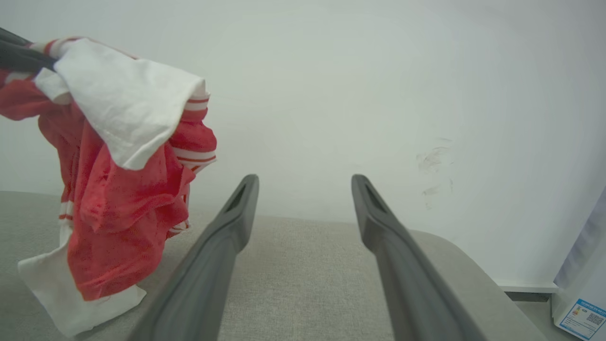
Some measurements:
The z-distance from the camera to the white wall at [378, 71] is 21.3 in.
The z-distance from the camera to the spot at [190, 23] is 20.8 in.
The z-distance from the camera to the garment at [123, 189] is 6.6 in.
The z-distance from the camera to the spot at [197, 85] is 7.0 in.
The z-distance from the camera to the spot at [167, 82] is 6.7 in.
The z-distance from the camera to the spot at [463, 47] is 20.4 in.
